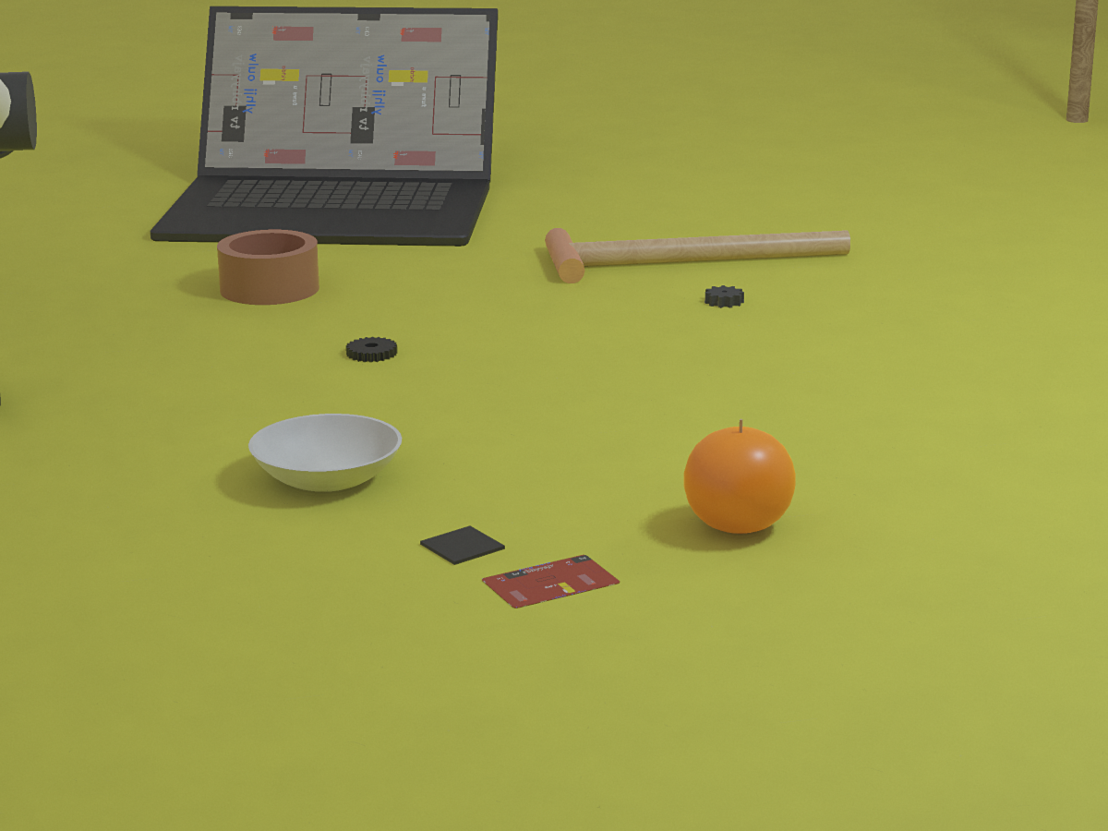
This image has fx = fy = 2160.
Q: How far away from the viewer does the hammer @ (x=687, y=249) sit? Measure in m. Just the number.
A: 2.24
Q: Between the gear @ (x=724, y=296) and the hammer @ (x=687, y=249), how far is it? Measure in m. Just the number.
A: 0.14
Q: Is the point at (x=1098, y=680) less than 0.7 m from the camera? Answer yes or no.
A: No
